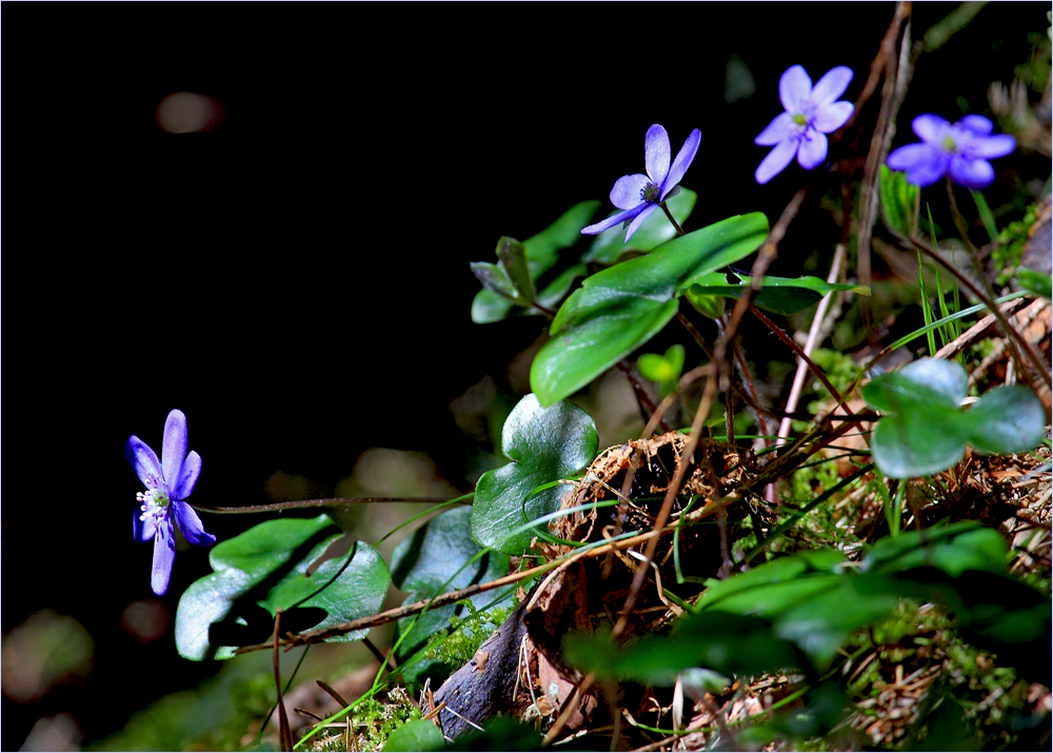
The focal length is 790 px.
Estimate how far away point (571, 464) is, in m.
0.128
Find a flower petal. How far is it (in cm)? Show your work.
Position in the image: (174, 446)
Edges: (170, 483), (177, 410)
Size in pixels = √((177 - 170)² + (483 - 410)²) = 73 px
Real size ≈ 1.2 cm
Depth = focal length × real size / size in pixels = 790 × 1.2 / 73 = 13.0 cm
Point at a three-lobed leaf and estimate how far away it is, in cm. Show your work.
Position in the image: (632, 303)
Edges: (531, 381), (758, 213)
Size in pixels = √((758 - 531)² + (381 - 213)²) = 282 px
Real size ≈ 3.8 cm
Depth = focal length × real size / size in pixels = 790 × 3.8 / 282 = 10.6 cm
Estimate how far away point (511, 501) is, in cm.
13.1
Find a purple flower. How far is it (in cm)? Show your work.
Position in the image: (166, 497)
Edges: (162, 594), (169, 415)
Size in pixels = √((169 - 162)² + (594 - 415)²) = 179 px
Real size ≈ 3.0 cm
Depth = focal length × real size / size in pixels = 790 × 3.0 / 179 = 13.2 cm
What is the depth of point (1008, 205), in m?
0.178
